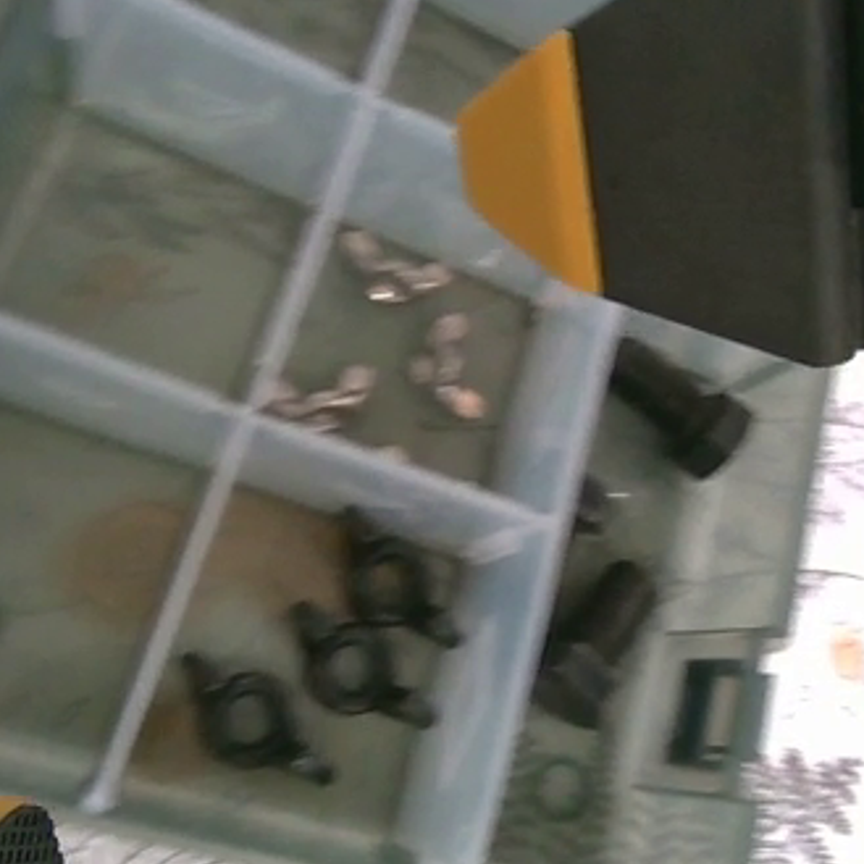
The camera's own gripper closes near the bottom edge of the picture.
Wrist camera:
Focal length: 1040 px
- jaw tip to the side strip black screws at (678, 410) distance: 0.187 m
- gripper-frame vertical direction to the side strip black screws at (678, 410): down
